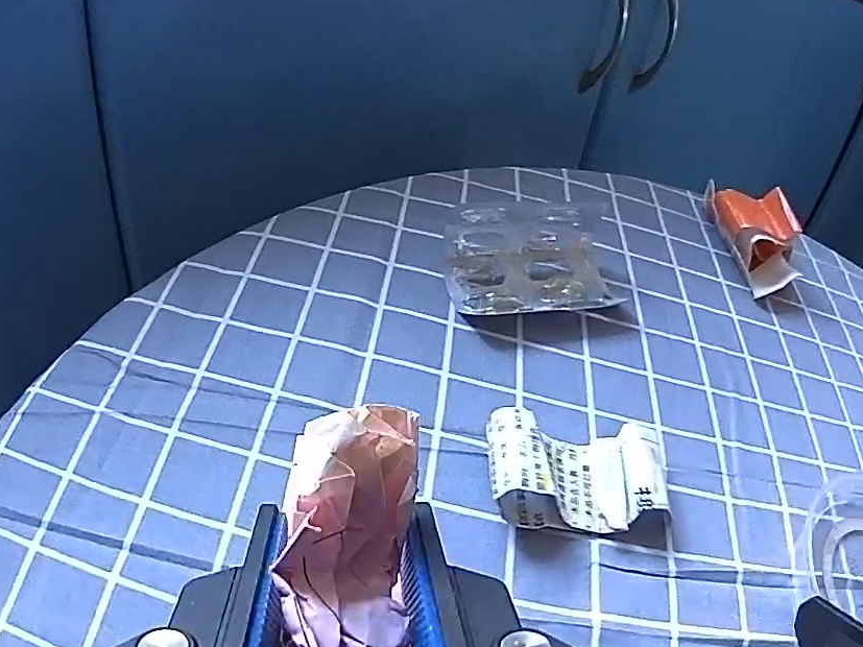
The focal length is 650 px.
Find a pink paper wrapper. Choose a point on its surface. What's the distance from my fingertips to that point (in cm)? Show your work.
Where the fingertips would meet: pixel (343, 546), depth ≈ 13.1 cm
Pink paper wrapper: pixel (349, 499), depth ≈ 9.4 cm
Forward = object depth − fingertip depth = 9.4 − 13.1 = -3.7 cm
Right of the fingertips ≈ 0.1 cm
Down from the fingertips ≈ -1.7 cm
Total distance = √(forward² + right² + down²) = √((-3.7)² + 0.1² + (-1.7)²) = 4.1 cm
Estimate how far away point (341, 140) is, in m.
0.365
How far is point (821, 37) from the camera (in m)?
0.533
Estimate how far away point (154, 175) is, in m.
0.323
